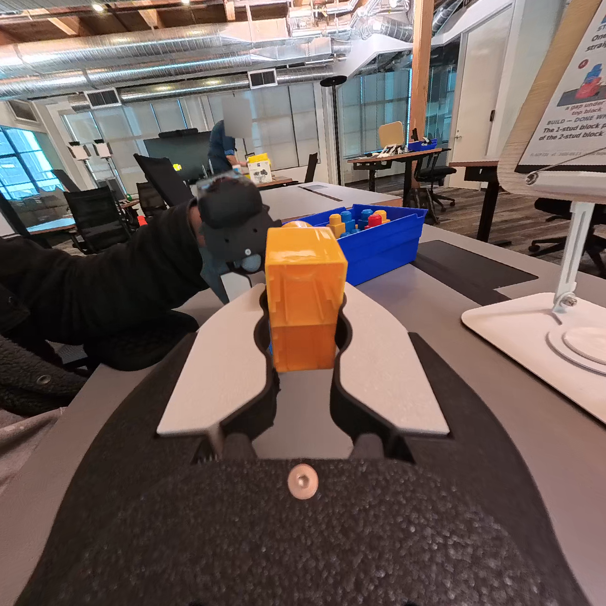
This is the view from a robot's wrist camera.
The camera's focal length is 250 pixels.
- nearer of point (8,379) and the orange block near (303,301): the orange block near (303,301)
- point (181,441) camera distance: 6.0 centimetres
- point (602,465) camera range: 18.1 centimetres
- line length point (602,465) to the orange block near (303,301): 25.4 centimetres
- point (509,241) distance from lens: 236.9 centimetres
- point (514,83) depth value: 375.1 centimetres
